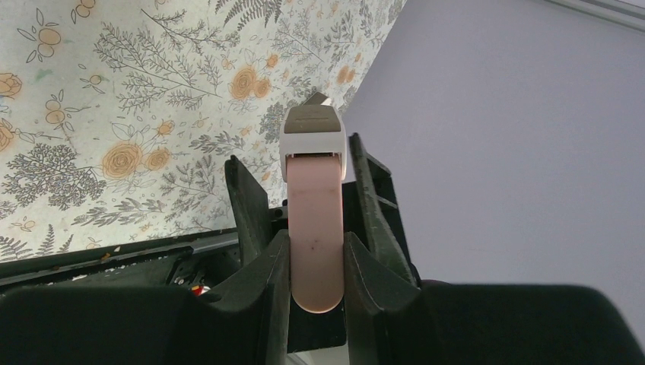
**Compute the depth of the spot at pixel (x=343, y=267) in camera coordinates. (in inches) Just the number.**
5.2

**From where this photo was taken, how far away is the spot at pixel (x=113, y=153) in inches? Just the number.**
12.4

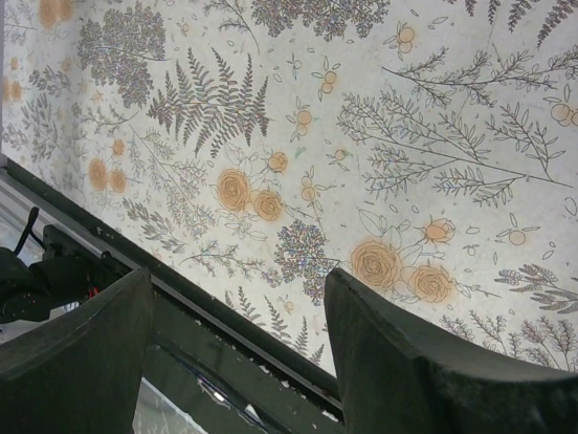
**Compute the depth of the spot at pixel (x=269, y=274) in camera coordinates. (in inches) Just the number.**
16.1

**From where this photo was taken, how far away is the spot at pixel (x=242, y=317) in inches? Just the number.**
17.4

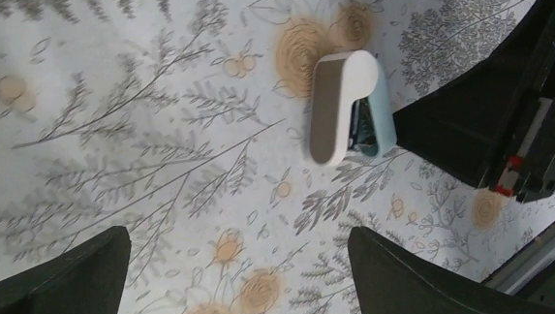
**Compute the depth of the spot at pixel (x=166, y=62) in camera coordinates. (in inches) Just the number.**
8.0

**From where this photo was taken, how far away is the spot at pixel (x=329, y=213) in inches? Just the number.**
10.7

